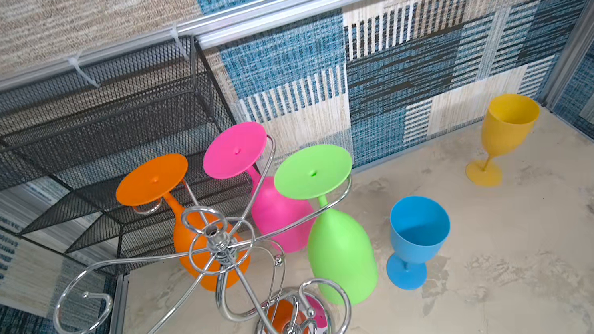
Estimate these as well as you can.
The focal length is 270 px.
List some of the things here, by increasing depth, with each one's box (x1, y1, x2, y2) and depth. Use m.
1. orange plastic wine glass: [116, 154, 250, 291]; 0.285 m
2. green plastic wine glass: [274, 145, 378, 304]; 0.288 m
3. pink plastic wine glass: [203, 122, 315, 252]; 0.291 m
4. blue plastic goblet: [387, 196, 451, 290]; 0.446 m
5. yellow plastic goblet: [466, 94, 540, 187]; 0.528 m

